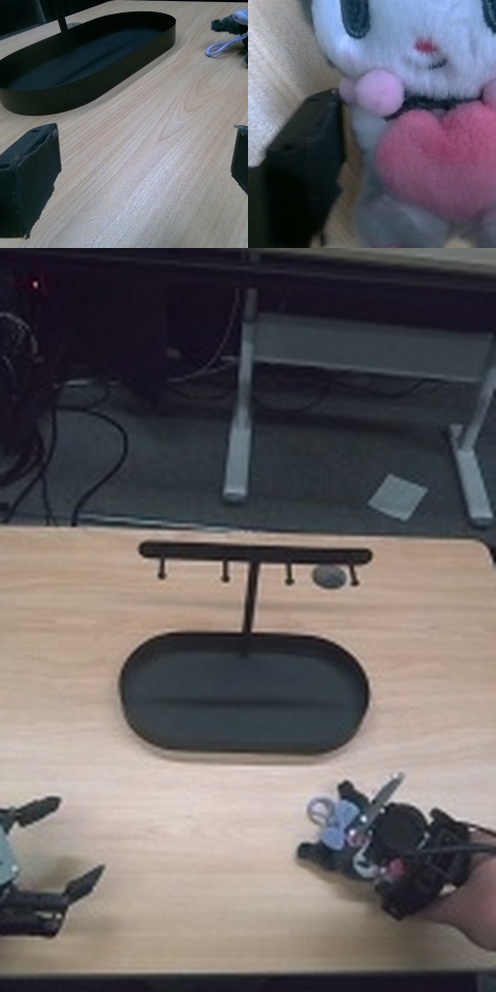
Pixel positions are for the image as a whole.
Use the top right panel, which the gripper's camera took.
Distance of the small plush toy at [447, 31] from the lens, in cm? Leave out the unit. 6.3
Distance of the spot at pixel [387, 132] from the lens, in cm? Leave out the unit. 7.2
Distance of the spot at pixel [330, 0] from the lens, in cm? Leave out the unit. 6.7
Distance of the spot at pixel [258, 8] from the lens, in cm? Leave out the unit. 11.0
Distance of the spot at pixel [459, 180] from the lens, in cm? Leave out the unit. 6.7
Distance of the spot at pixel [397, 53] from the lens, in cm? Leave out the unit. 6.7
